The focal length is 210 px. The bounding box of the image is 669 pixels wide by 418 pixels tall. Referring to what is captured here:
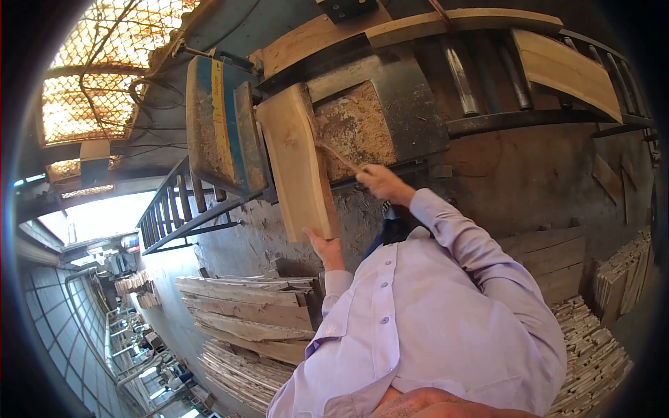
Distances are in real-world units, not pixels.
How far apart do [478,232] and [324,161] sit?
18.76 inches

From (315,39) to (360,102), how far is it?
352mm

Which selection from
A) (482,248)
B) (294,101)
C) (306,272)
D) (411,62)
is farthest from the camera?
(306,272)

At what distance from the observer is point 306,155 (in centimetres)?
63.5

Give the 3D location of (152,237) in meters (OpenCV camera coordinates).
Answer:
(-1.953, 0.185, 1.554)

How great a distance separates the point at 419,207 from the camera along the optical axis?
1.487ft

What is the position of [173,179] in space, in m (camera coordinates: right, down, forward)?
(-1.173, -0.282, 1.138)

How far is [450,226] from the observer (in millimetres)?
395

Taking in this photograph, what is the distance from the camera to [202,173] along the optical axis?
1.500 feet

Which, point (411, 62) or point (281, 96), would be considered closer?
point (411, 62)

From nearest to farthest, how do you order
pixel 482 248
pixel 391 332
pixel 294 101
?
pixel 391 332
pixel 482 248
pixel 294 101

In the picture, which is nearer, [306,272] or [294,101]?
[294,101]

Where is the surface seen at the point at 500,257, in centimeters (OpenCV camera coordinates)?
(29.9, 7.1, 31.3)

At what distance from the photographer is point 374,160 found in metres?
0.609

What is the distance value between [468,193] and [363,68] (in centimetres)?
117.7

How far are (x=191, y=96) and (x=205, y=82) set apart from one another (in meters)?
0.080

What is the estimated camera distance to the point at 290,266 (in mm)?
1917

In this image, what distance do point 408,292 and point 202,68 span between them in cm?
80.1

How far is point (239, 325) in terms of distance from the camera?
6.264ft

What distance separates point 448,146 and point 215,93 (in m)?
0.701

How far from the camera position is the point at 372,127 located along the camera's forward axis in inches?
23.15

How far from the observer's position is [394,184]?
470mm

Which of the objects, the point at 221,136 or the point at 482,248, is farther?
the point at 221,136
